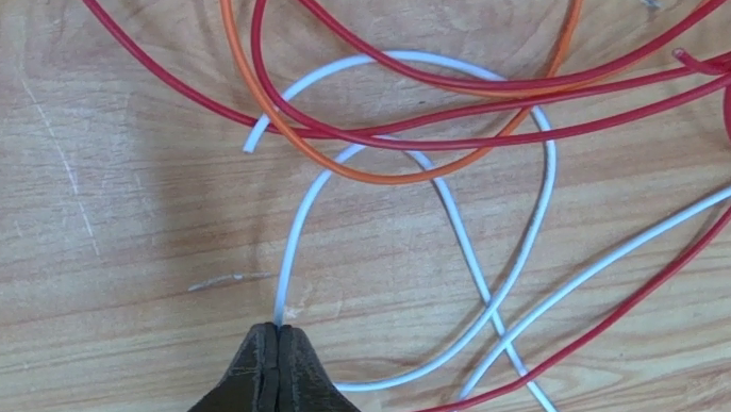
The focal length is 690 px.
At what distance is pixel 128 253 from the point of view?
5.79 inches

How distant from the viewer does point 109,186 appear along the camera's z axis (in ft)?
0.470

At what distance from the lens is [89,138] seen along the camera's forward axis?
0.140m

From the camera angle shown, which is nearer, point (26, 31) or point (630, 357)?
point (26, 31)

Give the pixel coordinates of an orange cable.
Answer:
[239, 56]

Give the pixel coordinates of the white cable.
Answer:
[301, 214]

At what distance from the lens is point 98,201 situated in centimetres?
14.3

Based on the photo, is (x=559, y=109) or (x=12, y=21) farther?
(x=559, y=109)

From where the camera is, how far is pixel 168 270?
0.150 meters

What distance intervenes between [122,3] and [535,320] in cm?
11.8

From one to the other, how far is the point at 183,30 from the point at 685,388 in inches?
5.96

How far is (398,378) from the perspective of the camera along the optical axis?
0.546 feet

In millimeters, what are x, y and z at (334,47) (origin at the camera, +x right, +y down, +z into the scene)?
(-7, -33, 147)

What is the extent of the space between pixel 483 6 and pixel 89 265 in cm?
10.1

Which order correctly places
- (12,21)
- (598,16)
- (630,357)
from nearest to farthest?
(12,21) < (598,16) < (630,357)

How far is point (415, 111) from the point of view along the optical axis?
0.505 feet

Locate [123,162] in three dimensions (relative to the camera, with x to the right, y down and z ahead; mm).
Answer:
(-52, -9, 143)

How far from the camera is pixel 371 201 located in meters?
0.156

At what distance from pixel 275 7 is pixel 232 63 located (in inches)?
0.55
